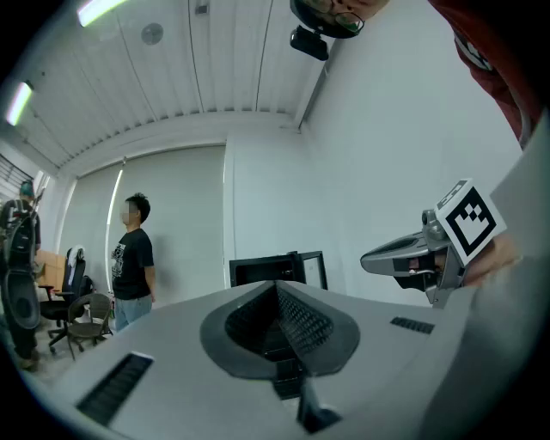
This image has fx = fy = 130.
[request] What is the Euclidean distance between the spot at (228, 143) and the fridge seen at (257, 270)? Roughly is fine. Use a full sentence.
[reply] The distance of the spot at (228, 143) from the fridge seen at (257, 270) is about 1.6 meters.
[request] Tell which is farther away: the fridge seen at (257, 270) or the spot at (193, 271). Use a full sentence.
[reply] Of the two, the fridge seen at (257, 270) and the spot at (193, 271), the farther is the spot at (193, 271).
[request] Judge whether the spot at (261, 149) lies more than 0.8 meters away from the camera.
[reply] Yes
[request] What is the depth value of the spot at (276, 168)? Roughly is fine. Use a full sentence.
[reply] The image puts the spot at (276, 168) at a depth of 1.5 meters.
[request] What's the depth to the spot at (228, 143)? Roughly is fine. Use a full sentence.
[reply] The camera is separated from the spot at (228, 143) by 1.5 meters.
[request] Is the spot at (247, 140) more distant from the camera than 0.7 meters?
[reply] Yes
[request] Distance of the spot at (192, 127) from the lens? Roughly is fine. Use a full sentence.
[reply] From the lens, the spot at (192, 127) is about 1.5 meters away.
